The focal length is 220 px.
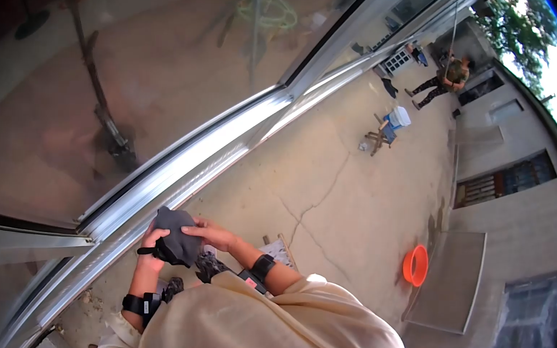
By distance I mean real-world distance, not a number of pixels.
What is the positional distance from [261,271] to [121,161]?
1.068 m

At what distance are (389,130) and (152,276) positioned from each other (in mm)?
2402

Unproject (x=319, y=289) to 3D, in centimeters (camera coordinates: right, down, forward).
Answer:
(8.0, 20.9, 36.3)

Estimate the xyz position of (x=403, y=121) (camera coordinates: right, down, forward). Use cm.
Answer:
(163.5, -69.5, 251.3)

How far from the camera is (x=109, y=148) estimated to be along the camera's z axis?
901 mm

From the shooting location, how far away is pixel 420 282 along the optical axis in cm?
230.5

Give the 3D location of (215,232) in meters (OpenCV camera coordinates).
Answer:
(-0.139, 0.128, 0.464)

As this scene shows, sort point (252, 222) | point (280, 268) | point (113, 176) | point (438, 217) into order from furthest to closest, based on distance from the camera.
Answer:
point (438, 217) → point (252, 222) → point (113, 176) → point (280, 268)

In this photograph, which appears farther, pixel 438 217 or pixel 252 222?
pixel 438 217

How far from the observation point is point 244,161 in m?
1.519

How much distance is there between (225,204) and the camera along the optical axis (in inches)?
55.12

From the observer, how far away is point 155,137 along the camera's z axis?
1.352 meters

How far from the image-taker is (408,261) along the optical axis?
2.104 meters

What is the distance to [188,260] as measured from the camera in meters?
0.456

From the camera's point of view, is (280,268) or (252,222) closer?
(280,268)

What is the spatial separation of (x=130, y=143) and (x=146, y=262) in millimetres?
960

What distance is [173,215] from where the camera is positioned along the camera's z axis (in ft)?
1.446

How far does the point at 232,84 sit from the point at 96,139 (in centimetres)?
95.4

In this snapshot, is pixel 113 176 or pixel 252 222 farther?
pixel 252 222

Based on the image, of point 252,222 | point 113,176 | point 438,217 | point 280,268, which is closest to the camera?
point 280,268

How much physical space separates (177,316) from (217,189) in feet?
3.895

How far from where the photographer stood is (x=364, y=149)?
228.3 cm

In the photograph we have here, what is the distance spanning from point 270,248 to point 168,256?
2.707 feet
